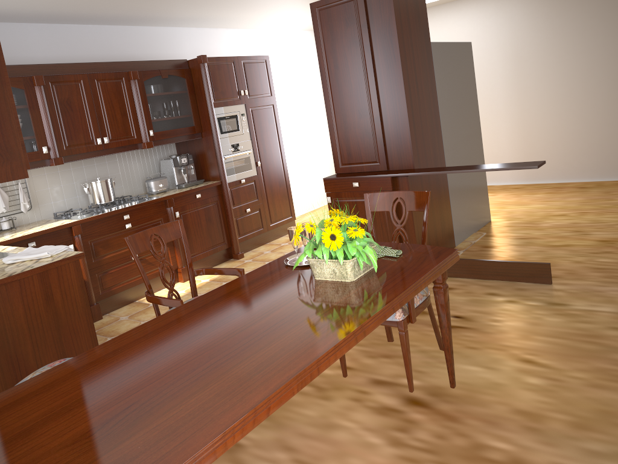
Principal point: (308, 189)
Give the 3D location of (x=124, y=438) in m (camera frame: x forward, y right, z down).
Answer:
(1.12, -0.39, 0.52)

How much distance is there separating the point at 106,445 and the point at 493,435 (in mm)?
1597

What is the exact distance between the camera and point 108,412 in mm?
1243

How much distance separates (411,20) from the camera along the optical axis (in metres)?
4.12

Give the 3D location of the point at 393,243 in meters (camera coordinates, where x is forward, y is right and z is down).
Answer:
(2.28, 0.36, 0.23)

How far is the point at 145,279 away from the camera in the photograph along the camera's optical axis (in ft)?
7.87

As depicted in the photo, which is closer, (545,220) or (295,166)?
(545,220)

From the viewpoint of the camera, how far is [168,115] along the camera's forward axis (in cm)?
500

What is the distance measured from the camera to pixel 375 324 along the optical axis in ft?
5.12

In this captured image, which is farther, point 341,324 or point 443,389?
point 443,389

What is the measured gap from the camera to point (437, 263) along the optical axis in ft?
6.32

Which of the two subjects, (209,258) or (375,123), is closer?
(375,123)

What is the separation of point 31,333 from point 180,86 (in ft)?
9.91

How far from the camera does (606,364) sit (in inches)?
97.8

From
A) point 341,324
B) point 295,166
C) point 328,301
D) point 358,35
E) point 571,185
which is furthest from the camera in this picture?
point 295,166

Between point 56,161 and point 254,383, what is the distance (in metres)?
3.44

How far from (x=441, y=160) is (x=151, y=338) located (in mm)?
3304

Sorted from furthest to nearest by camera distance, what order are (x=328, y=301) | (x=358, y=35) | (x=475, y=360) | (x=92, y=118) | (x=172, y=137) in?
(x=172, y=137)
(x=92, y=118)
(x=358, y=35)
(x=475, y=360)
(x=328, y=301)

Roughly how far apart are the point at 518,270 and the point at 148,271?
300cm

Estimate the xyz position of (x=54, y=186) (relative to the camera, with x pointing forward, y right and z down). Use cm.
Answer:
(460, -219, -2)

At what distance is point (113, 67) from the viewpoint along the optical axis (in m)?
4.59

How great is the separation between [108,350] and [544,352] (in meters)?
2.11

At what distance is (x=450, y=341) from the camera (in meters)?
2.08
